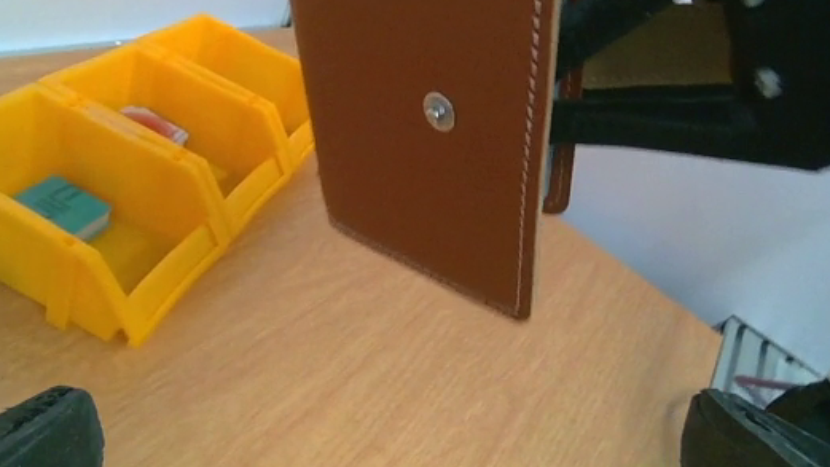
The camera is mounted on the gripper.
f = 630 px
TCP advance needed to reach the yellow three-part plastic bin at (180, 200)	33.9 centimeters
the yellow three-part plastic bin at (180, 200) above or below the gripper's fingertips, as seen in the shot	Above
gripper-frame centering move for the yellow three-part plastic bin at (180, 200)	Left by 15.7 centimeters, down by 12.5 centimeters
